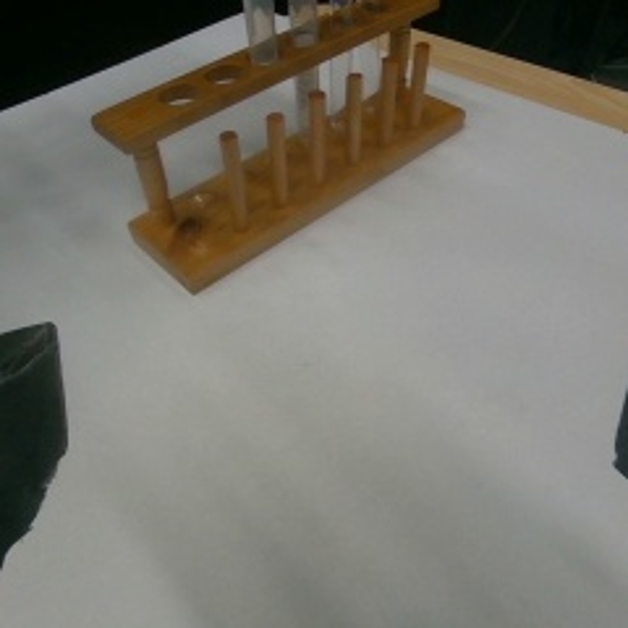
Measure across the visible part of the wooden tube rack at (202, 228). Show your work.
True span: about 19.3 cm
Edge pixels: (146, 202), (425, 81)
Apparent span = sqrt((425 - 146)^2 + (202 - 81)^2) = 304 px
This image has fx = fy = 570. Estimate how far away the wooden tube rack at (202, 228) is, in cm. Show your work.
Distance = focal length * true span / apparent span = 570 * 19.3 / 304 = 36.2 cm
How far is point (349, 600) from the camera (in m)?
0.203
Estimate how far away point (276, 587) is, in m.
0.207
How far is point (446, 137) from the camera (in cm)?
40.1
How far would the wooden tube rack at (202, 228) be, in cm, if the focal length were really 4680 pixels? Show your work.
Distance = focal length * true span / apparent span = 4680 * 19.3 / 304 = 297.1 cm
